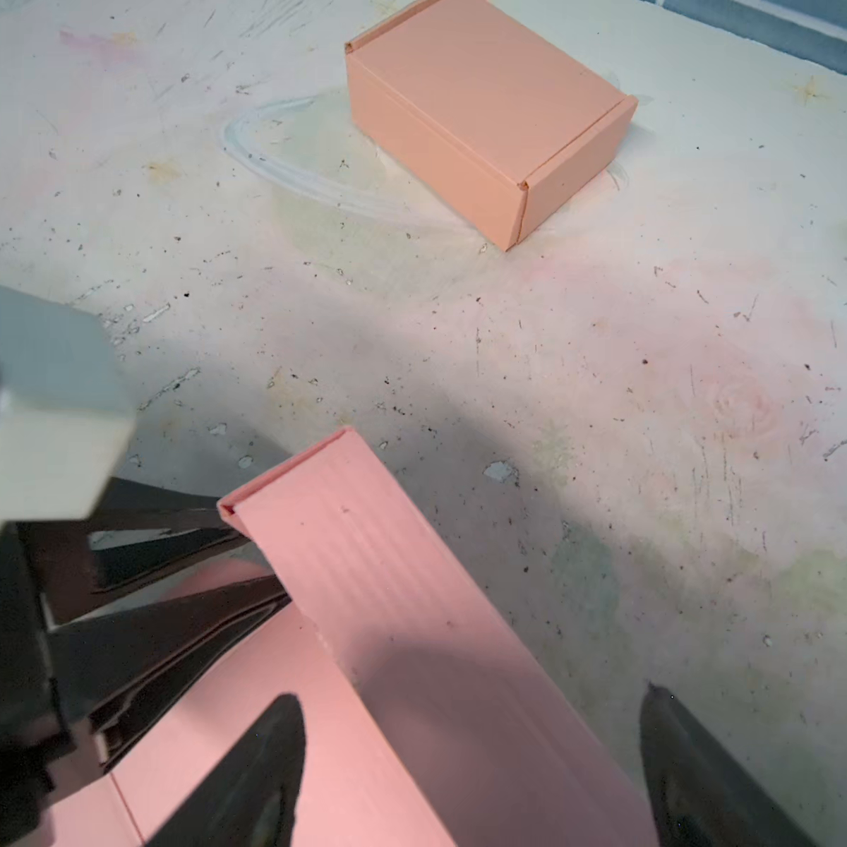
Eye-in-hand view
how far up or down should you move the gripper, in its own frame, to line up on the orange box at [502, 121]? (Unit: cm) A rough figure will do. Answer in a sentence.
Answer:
I'd say 12 cm up.
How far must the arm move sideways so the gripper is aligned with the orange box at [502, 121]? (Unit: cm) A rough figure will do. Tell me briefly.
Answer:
Close to 3 cm right.
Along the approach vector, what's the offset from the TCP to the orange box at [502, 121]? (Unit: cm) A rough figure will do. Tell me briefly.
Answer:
Estimated 27 cm.
